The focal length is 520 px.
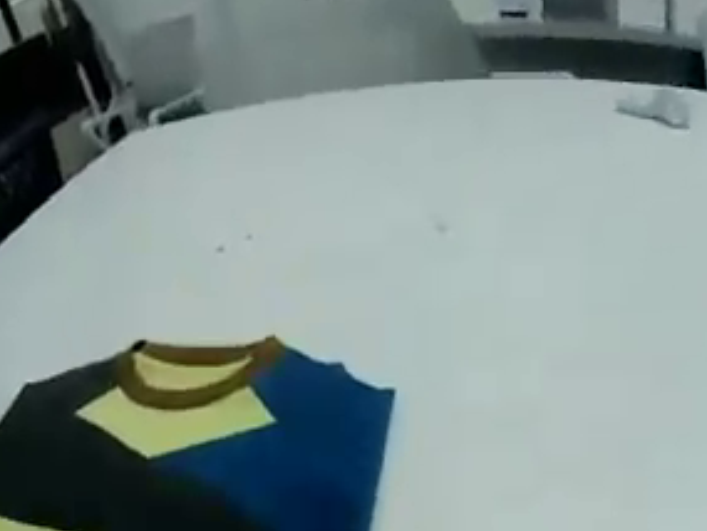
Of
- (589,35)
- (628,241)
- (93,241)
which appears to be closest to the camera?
(628,241)

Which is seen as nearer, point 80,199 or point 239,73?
point 80,199

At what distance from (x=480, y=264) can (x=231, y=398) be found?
9.37 inches

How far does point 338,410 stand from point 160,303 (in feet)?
0.79

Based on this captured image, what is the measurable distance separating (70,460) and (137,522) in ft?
0.29

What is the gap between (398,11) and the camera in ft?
7.82

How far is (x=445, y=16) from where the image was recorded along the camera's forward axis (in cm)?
218.2

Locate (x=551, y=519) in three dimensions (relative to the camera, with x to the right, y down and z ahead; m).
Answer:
(0.112, 0.128, 0.243)

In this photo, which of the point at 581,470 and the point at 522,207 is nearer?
the point at 581,470

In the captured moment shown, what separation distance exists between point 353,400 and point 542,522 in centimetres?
14.5

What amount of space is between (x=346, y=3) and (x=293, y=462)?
254.2 cm

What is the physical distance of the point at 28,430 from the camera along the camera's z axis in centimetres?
34.6

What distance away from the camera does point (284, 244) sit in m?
0.53

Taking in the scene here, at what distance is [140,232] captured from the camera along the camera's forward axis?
63.4 centimetres

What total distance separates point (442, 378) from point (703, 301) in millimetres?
241

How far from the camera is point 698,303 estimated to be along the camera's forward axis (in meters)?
0.36

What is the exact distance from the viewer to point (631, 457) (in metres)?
0.27

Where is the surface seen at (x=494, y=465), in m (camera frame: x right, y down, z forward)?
(0.085, 0.111, 0.280)

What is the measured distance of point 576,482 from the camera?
0.26m

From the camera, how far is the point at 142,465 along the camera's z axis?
0.31 m

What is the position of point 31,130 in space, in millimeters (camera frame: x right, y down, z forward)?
(-1434, -697, 2043)

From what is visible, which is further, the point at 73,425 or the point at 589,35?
the point at 589,35

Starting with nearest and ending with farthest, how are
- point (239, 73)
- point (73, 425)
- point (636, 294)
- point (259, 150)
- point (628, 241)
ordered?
1. point (73, 425)
2. point (636, 294)
3. point (628, 241)
4. point (259, 150)
5. point (239, 73)
